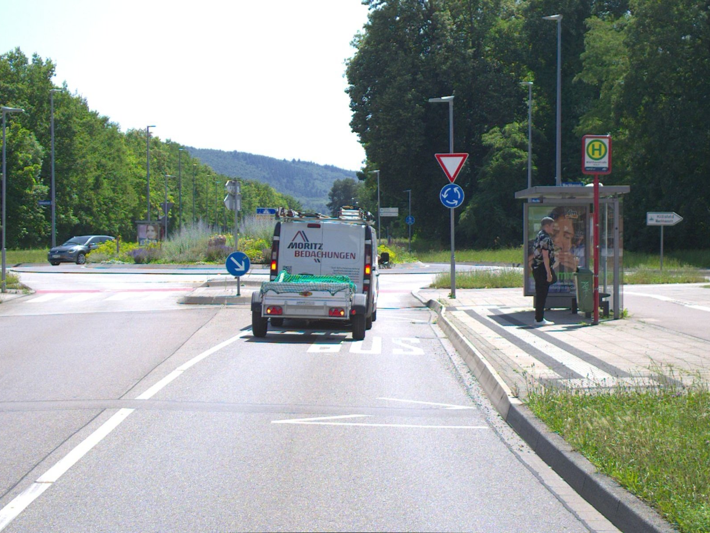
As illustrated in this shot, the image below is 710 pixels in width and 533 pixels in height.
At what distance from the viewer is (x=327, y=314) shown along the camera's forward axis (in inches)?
917

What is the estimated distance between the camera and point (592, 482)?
30.7ft

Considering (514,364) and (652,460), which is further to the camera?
(514,364)

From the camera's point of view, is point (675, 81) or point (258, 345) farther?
point (675, 81)

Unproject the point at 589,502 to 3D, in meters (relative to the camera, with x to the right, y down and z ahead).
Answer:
(1.43, 1.43, 9.30)

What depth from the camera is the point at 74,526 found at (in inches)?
318

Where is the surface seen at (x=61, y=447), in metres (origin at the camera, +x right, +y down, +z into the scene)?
(-2.14, 1.31, 11.07)

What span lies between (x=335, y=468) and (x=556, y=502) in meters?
1.83

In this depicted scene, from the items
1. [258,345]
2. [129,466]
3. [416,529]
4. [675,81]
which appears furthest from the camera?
[675,81]

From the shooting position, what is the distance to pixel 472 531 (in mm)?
8114

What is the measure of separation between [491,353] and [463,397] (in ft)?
14.3

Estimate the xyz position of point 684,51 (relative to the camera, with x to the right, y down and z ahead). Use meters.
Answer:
(16.51, -10.69, 76.29)

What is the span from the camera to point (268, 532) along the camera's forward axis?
8.02 meters

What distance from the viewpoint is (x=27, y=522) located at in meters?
8.20

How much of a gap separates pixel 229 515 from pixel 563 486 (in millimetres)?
2562

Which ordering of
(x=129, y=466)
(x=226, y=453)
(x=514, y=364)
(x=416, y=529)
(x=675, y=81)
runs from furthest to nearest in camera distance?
(x=675, y=81) > (x=514, y=364) > (x=226, y=453) > (x=129, y=466) > (x=416, y=529)

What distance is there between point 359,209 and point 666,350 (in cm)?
809

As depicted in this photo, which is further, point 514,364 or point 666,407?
point 514,364

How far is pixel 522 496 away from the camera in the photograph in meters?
9.50

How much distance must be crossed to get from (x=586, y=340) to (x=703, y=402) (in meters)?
9.83

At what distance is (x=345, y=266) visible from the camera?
2652cm

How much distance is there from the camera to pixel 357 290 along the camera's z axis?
2305cm

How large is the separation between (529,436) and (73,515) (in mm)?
4933
